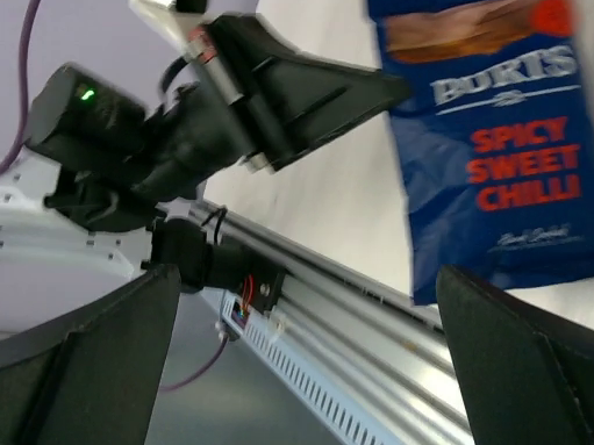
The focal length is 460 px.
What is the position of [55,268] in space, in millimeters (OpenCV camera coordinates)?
(-424, 82, 810)

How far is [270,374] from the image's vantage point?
0.556 m

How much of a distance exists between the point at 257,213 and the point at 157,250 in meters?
0.169

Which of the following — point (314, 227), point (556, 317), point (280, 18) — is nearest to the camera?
point (556, 317)

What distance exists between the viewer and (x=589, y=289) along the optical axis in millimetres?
276

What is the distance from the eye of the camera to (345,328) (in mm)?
459

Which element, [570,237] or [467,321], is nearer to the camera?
[467,321]

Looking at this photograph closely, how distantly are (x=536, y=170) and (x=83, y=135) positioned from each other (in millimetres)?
283

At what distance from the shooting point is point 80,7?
75.0 centimetres

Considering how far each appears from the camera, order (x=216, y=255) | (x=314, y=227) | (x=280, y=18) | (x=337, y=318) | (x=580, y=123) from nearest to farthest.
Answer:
(x=580, y=123), (x=337, y=318), (x=314, y=227), (x=216, y=255), (x=280, y=18)

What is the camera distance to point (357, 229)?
0.475 m

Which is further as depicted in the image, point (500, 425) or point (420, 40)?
point (420, 40)

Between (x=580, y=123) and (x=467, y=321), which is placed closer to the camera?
(x=467, y=321)

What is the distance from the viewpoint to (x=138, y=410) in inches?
4.57

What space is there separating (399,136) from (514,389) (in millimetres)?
204

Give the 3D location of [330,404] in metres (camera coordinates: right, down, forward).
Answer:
(0.034, 0.181, 0.453)

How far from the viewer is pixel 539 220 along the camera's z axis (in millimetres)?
256

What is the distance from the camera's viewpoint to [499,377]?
99 mm

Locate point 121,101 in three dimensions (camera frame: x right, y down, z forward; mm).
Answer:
(-119, -82, 309)

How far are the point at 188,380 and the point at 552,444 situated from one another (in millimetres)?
735

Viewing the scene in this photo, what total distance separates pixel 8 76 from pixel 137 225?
52.6cm

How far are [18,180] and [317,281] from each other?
0.306 m

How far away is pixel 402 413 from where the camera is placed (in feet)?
1.239
